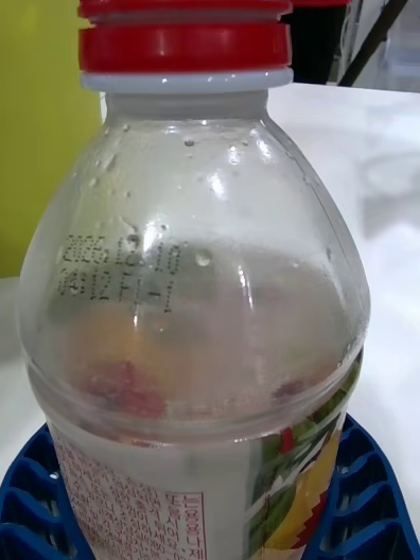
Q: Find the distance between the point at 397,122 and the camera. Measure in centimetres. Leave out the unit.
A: 55.5
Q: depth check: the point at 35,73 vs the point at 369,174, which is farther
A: point at 369,174
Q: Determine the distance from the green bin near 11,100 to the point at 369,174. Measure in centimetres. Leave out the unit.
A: 35.8
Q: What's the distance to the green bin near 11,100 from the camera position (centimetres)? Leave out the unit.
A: 24.8
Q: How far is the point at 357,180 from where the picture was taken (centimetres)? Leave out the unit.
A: 44.1
